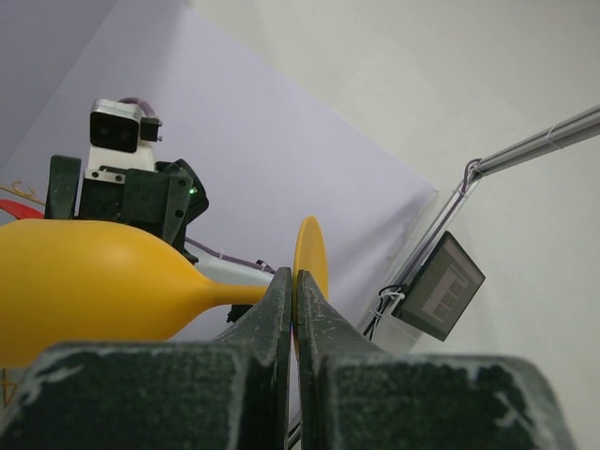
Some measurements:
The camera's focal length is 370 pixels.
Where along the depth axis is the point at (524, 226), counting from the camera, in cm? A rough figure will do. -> 107 cm
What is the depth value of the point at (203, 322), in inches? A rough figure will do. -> 37 in
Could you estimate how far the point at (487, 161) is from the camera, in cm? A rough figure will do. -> 82 cm
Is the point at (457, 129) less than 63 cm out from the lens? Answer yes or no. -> no
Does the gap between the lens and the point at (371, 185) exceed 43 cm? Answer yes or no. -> yes
